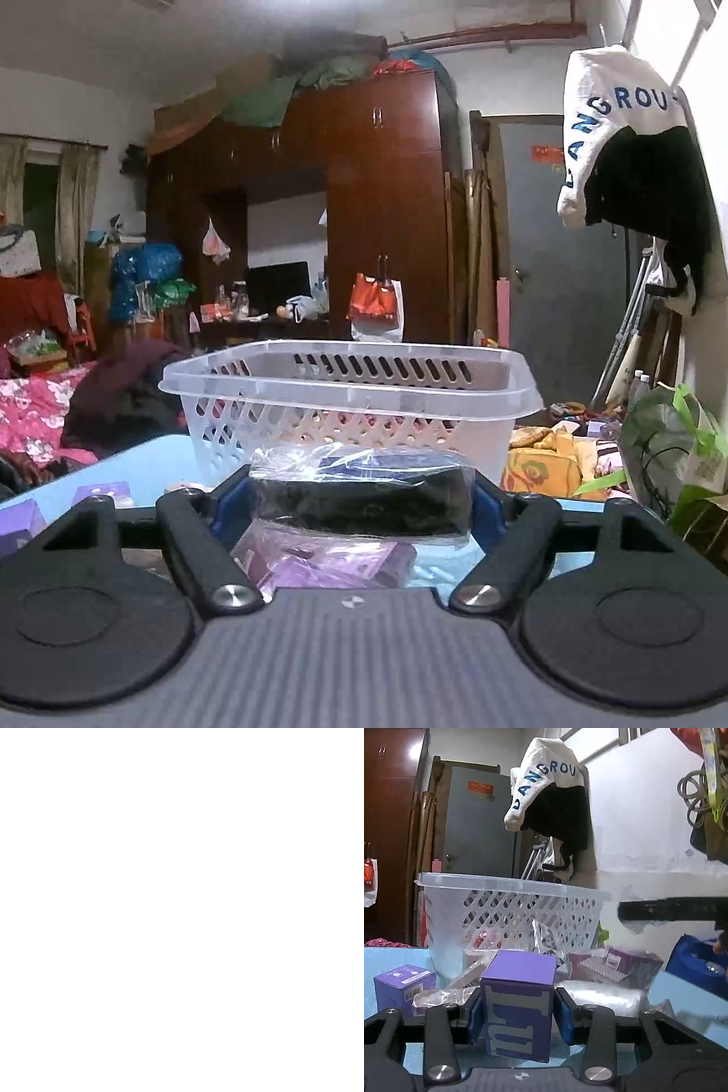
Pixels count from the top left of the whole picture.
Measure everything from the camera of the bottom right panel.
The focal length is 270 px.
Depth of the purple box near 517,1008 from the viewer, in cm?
12.7 centimeters

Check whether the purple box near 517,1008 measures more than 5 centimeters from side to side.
no

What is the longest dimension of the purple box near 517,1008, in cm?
6.0 centimeters

